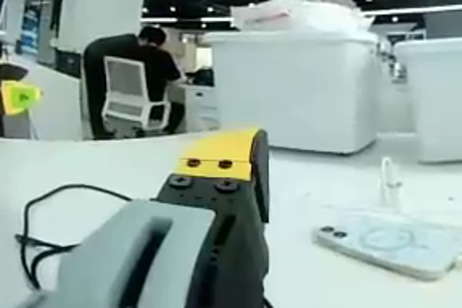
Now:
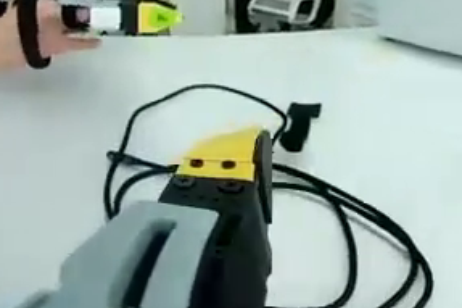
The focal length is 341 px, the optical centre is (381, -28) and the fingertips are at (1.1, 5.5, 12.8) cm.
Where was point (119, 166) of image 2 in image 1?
[27, 246]
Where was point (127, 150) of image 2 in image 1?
[30, 234]
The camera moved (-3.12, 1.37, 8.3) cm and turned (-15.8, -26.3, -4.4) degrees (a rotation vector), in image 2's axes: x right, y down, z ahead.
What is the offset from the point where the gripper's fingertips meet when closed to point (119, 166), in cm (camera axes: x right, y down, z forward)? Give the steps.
Same point in image 1: (27, 246)
Lens distortion: too large to triangulate
Depth by eye ≈ 16.6 cm
Right of the camera ≈ -19.7 cm
Down from the camera ≈ 14.6 cm
From the fingertips = (right, down, depth) - fingertips = (-19.7, 14.6, 16.6) - (1.1, 5.5, 12.8) = (-20.8, 9.1, 3.8) cm
Is that point where the fingertips would close? no
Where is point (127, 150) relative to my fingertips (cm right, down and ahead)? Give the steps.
Same point in image 1: (30, 234)
Lens distortion: too large to triangulate
Depth by eye ≈ 18.9 cm
Right of the camera ≈ -20.6 cm
Down from the camera ≈ 14.4 cm
From the fingertips = (right, down, depth) - fingertips = (-20.6, 14.4, 18.9) - (1.1, 5.5, 12.8) = (-21.7, 8.9, 6.1) cm
Is that point where the fingertips would close? no
